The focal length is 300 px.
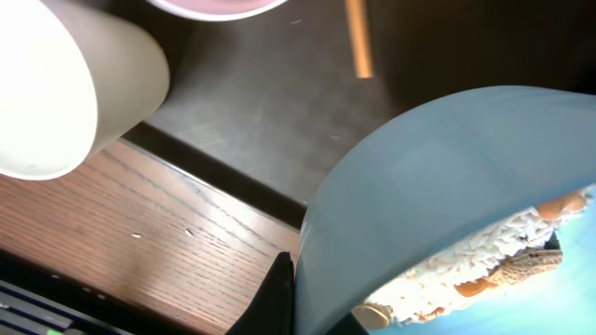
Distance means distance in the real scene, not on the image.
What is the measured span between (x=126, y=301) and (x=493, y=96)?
30.9 centimetres

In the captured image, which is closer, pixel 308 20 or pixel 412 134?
pixel 412 134

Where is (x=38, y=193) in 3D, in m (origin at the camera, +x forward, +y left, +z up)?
(0.230, 0.197, -0.021)

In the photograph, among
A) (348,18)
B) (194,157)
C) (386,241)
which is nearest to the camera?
(386,241)

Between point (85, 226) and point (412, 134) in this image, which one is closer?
point (412, 134)

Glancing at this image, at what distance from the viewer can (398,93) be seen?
0.184 meters

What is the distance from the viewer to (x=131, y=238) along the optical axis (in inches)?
9.47

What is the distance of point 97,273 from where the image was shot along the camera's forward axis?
0.256m

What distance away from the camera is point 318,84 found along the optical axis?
18.5cm

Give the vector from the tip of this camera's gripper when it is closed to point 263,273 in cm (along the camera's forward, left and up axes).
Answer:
(15.0, 2.6, -5.2)

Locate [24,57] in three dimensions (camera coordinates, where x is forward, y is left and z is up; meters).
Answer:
(0.116, 0.105, 0.042)

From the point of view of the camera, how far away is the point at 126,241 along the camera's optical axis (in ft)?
0.794

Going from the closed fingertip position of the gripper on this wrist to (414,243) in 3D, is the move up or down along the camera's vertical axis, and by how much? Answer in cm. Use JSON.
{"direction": "up", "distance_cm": 2.0}

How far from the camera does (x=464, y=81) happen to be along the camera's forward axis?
0.589 feet

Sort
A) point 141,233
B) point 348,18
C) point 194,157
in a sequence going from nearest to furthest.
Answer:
1. point 348,18
2. point 194,157
3. point 141,233

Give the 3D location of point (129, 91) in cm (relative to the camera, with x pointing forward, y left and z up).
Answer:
(14.0, 7.7, 3.5)

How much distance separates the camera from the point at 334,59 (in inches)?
7.06

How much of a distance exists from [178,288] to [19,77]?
7.69 inches

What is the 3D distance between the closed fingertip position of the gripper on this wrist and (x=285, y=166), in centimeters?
11.7

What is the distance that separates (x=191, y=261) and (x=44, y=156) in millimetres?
145

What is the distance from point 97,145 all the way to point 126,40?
0.189ft

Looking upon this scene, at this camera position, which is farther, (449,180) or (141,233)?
(141,233)

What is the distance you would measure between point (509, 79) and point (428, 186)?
16.0 cm

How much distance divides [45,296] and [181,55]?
0.775 ft

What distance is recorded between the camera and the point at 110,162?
21.7 cm

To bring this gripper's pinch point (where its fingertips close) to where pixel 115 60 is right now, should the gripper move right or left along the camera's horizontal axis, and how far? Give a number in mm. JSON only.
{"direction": "left", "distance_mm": 77}

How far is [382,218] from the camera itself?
2.60 inches
